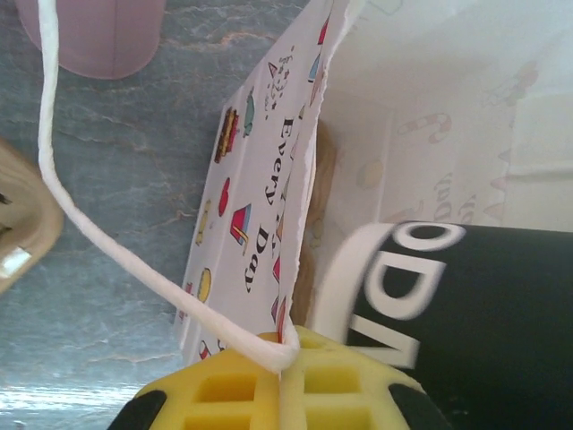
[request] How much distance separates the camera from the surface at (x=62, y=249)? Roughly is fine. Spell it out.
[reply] twenty-eight centimetres
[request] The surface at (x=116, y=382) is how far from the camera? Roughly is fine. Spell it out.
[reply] twenty-nine centimetres
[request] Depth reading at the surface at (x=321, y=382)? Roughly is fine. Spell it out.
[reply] seven centimetres
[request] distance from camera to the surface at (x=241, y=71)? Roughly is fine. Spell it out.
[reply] thirty-six centimetres
